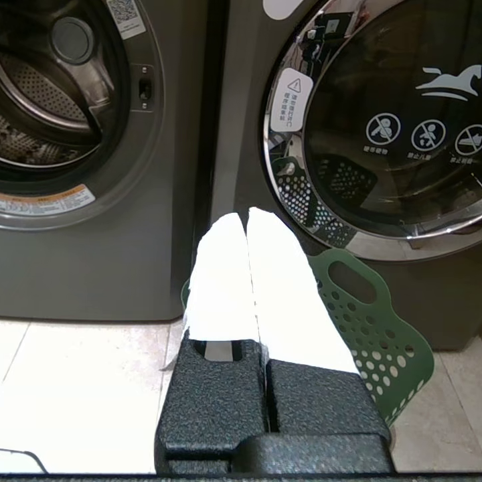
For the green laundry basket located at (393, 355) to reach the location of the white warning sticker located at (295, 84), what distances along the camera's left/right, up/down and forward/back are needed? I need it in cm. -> Left 19.4 centimetres / up 44.4 centimetres / back 10.4 centimetres
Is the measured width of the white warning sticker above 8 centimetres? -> Nope
